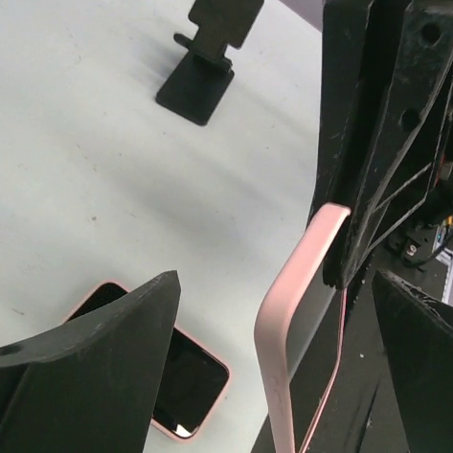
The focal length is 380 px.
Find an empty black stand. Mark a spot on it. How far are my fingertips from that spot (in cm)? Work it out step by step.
Where the fingertips would meet: pixel (274, 270), depth ≈ 14.9 cm
Empty black stand: pixel (209, 51), depth ≈ 42.7 cm
Forward = object depth - fingertip depth = 42.7 - 14.9 = 27.8 cm
Right of the fingertips ≈ -7.8 cm
Down from the fingertips ≈ -21.9 cm
Straight-line distance = sqrt(forward^2 + right^2 + down^2) = sqrt(27.8^2 + (-7.8)^2 + (-21.9)^2) = 36.2 cm
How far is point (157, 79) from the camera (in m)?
0.48
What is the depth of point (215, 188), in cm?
44.5
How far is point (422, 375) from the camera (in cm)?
9.5
